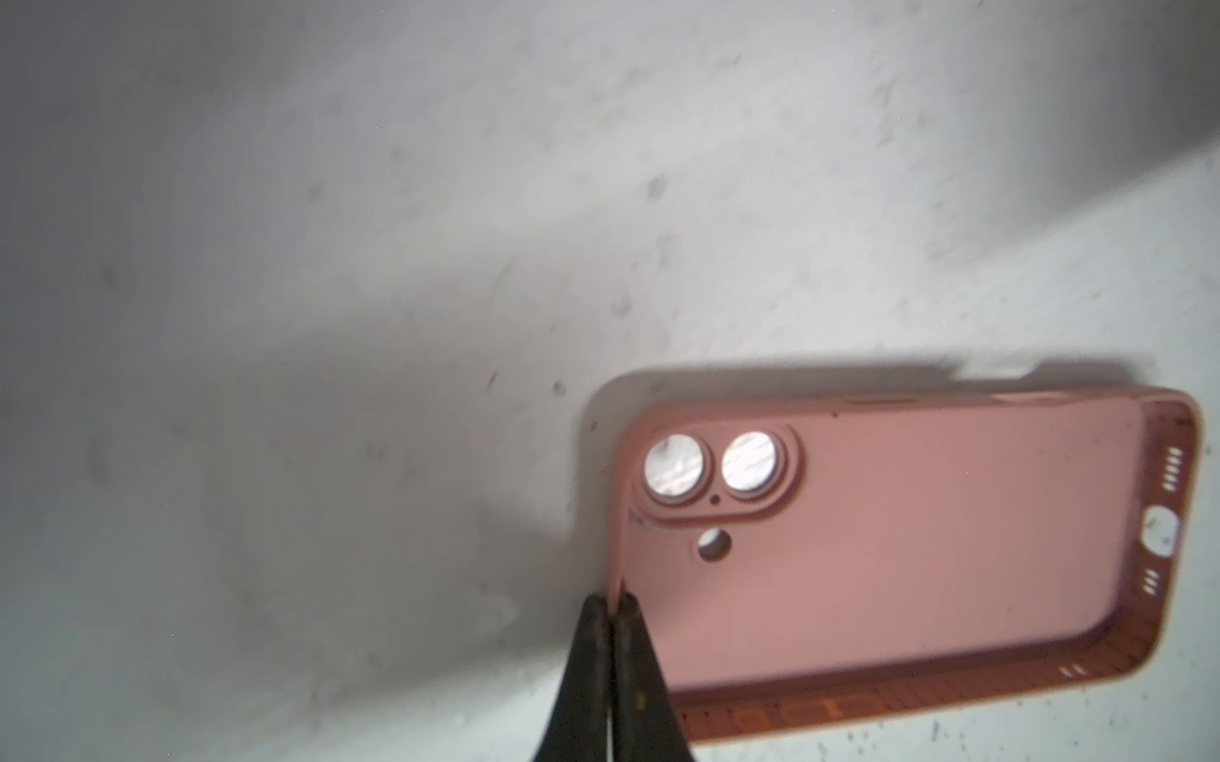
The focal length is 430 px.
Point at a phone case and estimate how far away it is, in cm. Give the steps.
Position in the image: (947, 557)
Edge pixels: (902, 398), (912, 709)
Size in pixels = sqrt((912 - 902)^2 + (709 - 398)^2) = 311 px
Real size: about 7.7 cm
Depth = focal length * real size / size in pixels = 430 * 7.7 / 311 = 10.6 cm
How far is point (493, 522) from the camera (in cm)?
9.0
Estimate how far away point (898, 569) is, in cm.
10.6
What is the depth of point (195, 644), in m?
0.08
